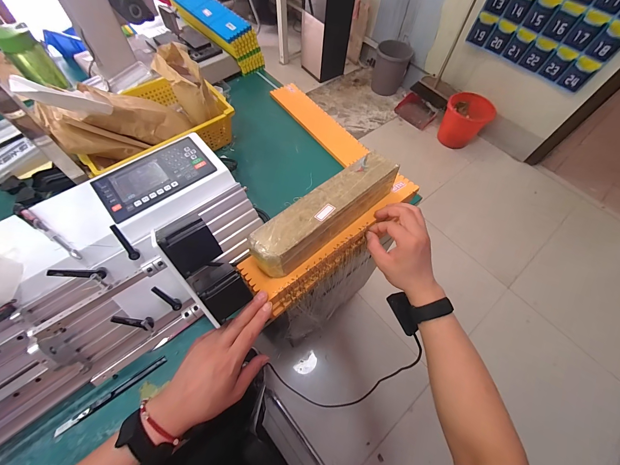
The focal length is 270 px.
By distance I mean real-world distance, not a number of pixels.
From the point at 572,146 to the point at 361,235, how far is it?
2.118 meters

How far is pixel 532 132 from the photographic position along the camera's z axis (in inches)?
60.98

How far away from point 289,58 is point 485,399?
2.409 metres

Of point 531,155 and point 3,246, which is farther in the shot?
point 531,155

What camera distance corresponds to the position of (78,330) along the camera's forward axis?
1.219ft

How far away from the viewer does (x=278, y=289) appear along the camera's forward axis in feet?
1.298

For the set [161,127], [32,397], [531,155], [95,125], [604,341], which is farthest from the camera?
[531,155]

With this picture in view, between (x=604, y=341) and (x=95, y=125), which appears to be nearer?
(x=95, y=125)

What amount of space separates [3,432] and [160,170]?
41.5 centimetres

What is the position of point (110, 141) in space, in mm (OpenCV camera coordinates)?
(-391, -178, 519)

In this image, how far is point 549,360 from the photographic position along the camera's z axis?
1138 mm

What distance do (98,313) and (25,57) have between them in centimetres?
58.1

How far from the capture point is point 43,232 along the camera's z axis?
370mm

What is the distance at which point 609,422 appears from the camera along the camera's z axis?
3.386 ft

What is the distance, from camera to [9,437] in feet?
1.204

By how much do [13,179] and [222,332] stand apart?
2.003ft

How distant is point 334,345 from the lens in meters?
1.130

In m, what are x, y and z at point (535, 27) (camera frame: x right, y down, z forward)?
(1.109, -1.008, 1.302)

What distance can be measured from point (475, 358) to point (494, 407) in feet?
0.190

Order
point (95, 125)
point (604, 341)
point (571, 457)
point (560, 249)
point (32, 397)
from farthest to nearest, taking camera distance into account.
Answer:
point (560, 249) > point (604, 341) > point (571, 457) > point (95, 125) > point (32, 397)

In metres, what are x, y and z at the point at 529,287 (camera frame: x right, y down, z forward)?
(1.069, 0.269, 1.293)

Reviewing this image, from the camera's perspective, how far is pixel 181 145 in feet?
1.538

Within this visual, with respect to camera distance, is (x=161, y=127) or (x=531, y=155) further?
(x=531, y=155)
